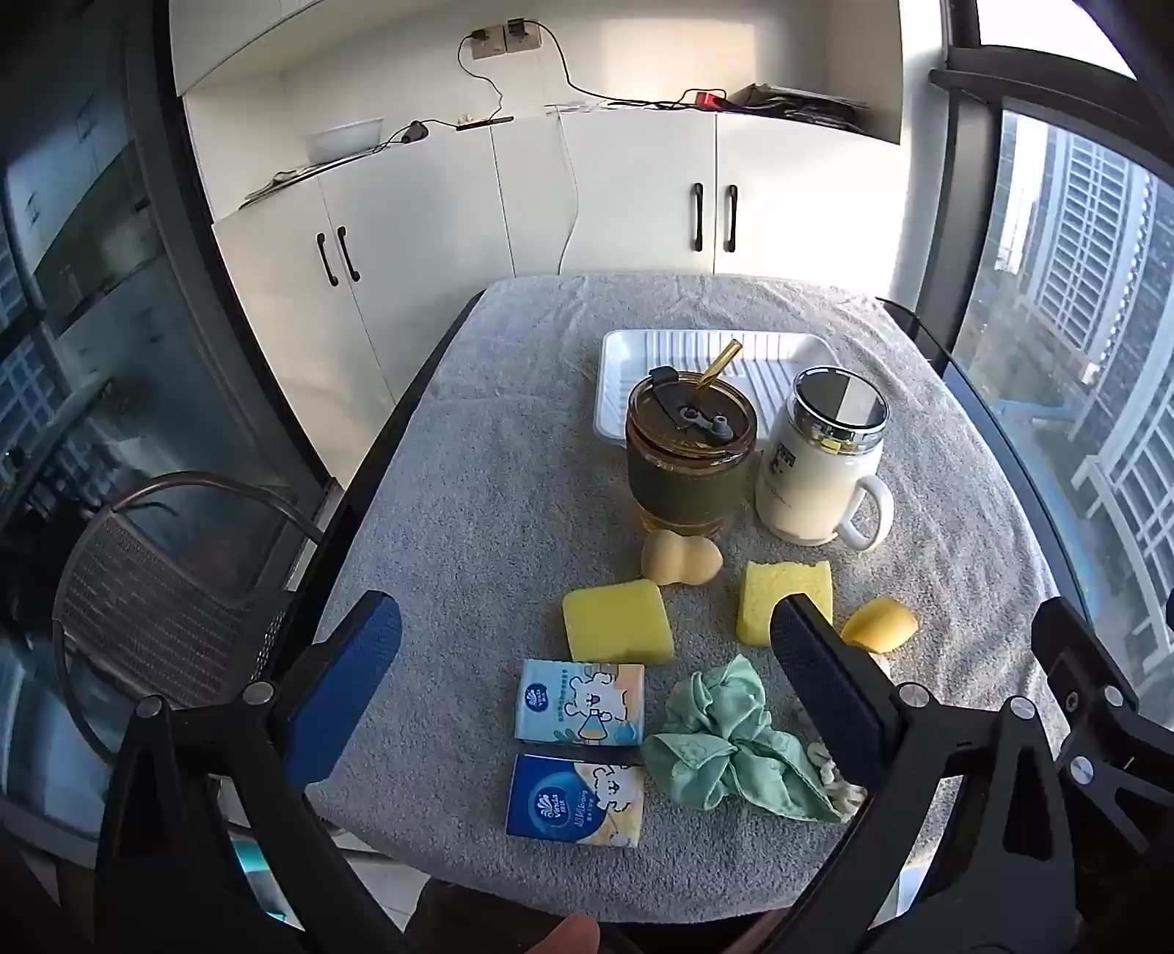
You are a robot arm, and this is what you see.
Give me the width of the beige gourd-shaped puff at pixel (670, 558), please. Tell me briefly.
33 mm
Give me a length estimate for the beige gourd-shaped puff at pixel (670, 558). Answer in a sentence.
It comes to about 57 mm.
Depth estimate for the light blue tissue pack at pixel (569, 704), please. Tell me briefly.
Close to 240 mm.
which is deeper the beige gourd-shaped puff at pixel (670, 558) or the white tray
Tell me briefly.
The white tray, by depth.
